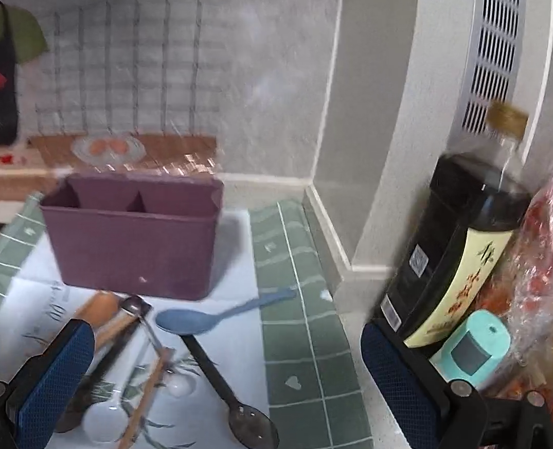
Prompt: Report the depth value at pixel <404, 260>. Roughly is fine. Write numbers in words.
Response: Twenty-seven centimetres.

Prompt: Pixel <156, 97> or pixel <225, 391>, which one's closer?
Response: Pixel <225, 391>.

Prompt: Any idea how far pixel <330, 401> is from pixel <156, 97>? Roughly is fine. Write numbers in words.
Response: Forty-one centimetres.

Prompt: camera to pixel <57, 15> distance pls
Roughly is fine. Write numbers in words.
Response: Twenty-eight centimetres.

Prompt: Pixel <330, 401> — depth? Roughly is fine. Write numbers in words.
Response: Twenty-five centimetres.

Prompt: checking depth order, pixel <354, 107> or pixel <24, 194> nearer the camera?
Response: Pixel <354, 107>.

